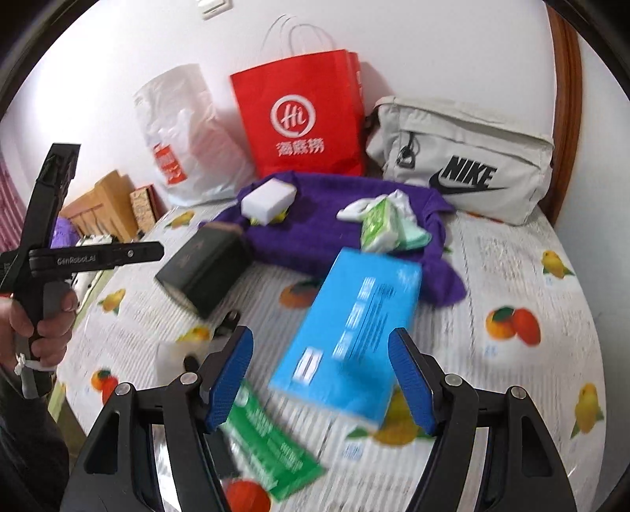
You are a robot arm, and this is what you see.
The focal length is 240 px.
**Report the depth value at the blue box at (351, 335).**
About 18.1 cm

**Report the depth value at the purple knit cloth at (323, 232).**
About 36.2 cm

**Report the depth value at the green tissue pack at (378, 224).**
About 28.7 cm

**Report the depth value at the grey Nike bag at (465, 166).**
About 31.1 cm

